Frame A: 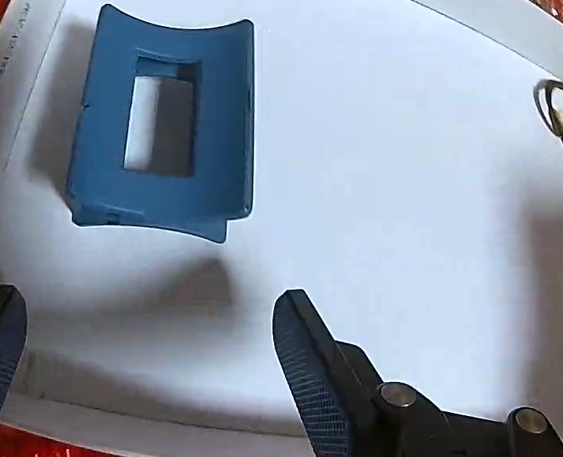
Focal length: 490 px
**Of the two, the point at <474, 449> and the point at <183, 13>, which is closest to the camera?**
The point at <474, 449> sits closer.

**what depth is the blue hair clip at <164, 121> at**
Looks like 153 mm.

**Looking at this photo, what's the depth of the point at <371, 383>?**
About 89 mm from the camera.

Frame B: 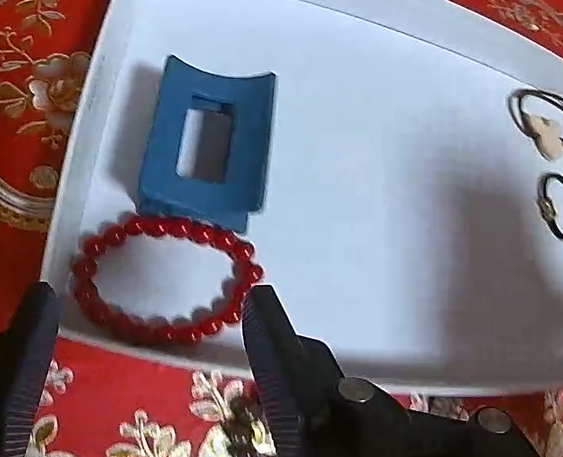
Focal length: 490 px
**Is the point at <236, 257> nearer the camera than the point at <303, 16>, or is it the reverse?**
The closer one is the point at <236, 257>.

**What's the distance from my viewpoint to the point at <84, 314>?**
Looks like 172 mm.

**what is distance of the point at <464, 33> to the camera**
The camera is 279 mm from the point at <464, 33>.

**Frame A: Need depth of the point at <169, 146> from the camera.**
Somewhere near 152 mm.

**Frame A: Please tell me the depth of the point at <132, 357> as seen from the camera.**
It's 131 mm away.

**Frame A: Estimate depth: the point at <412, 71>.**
Approximately 207 mm.

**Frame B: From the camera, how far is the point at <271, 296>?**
About 117 mm from the camera.

